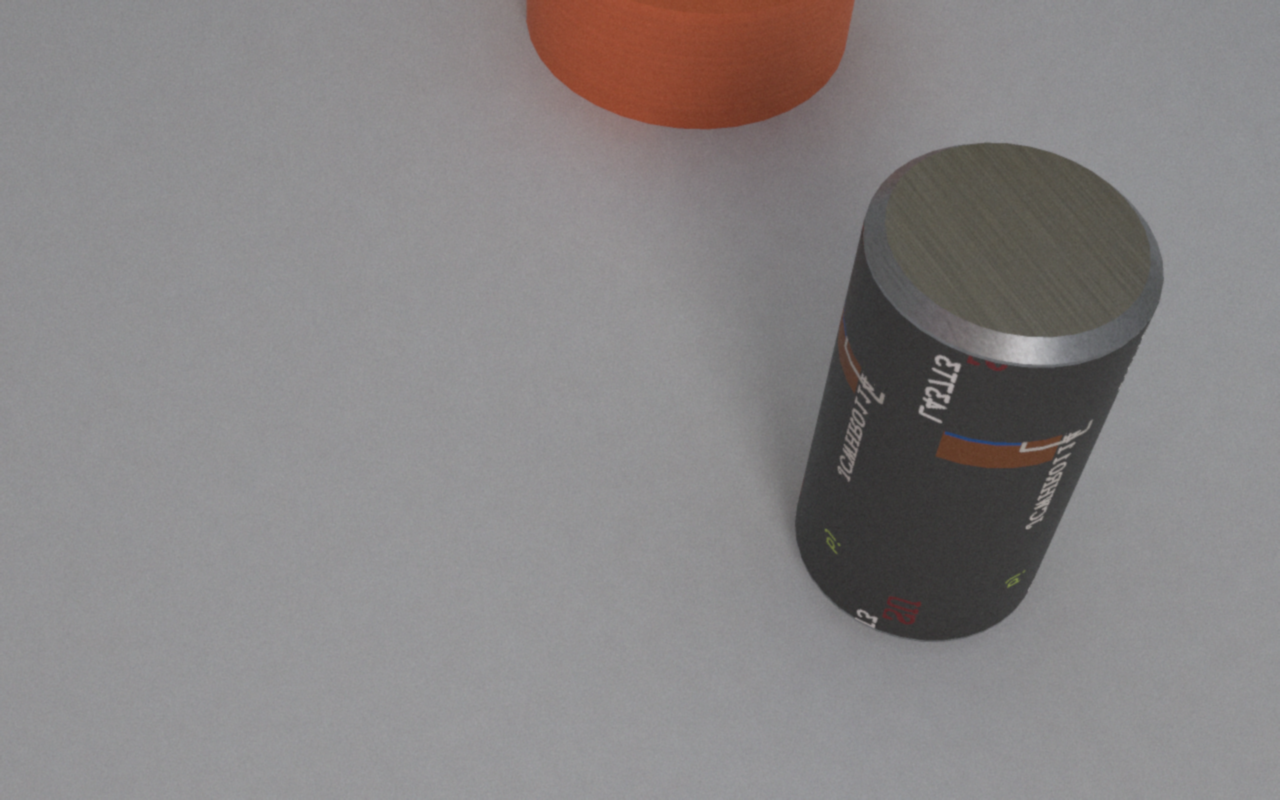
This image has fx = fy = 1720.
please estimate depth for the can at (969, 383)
36.5 cm

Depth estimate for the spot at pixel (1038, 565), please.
44.2 cm

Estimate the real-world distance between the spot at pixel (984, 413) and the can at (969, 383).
1.0 cm

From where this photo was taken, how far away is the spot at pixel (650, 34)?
53.7 cm

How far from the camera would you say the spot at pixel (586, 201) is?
54.3 cm

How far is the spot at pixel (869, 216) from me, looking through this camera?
37.9 cm

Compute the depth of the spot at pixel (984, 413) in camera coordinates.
37.1 cm

